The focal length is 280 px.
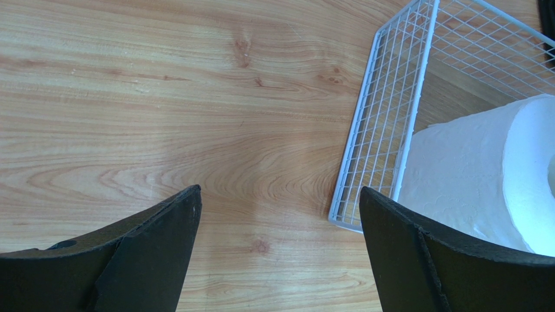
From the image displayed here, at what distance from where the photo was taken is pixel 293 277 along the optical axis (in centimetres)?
24.1

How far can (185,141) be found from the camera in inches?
8.94

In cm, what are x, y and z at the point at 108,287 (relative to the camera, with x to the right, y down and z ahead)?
(-4.2, 3.2, 6.8)

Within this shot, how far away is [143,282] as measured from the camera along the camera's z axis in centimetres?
8.6

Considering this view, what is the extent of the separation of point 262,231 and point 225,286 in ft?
0.171

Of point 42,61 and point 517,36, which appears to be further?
point 517,36

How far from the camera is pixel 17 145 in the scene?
0.641 ft

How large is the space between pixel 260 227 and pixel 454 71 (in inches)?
10.73

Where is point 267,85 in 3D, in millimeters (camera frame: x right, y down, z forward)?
(-13, -65, 251)

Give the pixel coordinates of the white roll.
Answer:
[481, 175]

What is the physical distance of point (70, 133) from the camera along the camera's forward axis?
0.672ft

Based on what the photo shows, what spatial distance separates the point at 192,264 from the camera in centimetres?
22.0

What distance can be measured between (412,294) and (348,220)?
171mm

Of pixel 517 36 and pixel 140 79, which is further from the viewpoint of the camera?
pixel 517 36

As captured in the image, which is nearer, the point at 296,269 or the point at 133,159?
the point at 133,159

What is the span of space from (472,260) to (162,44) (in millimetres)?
247

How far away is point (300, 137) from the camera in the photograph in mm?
255

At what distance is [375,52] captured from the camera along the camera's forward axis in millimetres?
285
